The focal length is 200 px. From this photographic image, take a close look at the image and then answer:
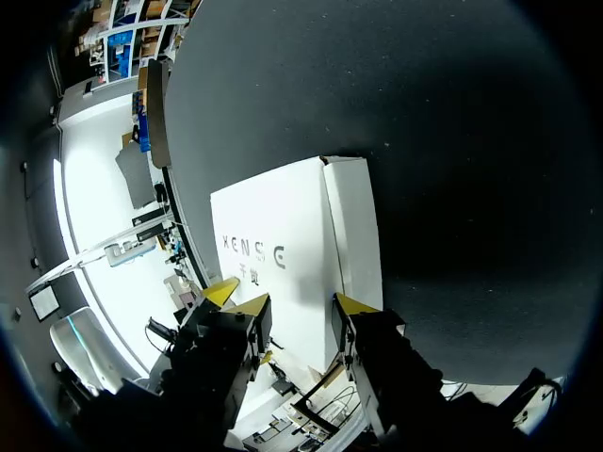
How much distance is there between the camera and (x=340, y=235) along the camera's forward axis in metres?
0.103

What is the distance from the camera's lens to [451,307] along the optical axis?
100 mm

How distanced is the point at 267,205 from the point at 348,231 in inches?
2.22

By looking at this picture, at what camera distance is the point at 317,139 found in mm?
138

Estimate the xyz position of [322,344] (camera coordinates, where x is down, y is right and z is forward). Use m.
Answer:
(0.075, 0.012, 0.111)

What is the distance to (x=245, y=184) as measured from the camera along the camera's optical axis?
0.146 metres

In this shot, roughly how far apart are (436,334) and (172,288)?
3.555 metres

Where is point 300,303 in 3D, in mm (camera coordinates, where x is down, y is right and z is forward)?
(50, -2, 122)

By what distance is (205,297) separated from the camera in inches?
6.58

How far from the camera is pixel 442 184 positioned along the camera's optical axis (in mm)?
88

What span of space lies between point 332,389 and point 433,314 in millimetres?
2171

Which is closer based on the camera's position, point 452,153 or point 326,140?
point 452,153

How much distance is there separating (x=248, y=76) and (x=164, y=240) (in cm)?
237.3

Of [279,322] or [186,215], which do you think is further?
[186,215]

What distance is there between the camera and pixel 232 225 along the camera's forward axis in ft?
0.588

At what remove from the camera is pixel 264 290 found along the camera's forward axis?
0.509 feet

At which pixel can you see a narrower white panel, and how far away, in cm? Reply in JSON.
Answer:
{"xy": [350, 227], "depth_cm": 10.4}

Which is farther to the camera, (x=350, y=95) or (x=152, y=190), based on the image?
(x=152, y=190)
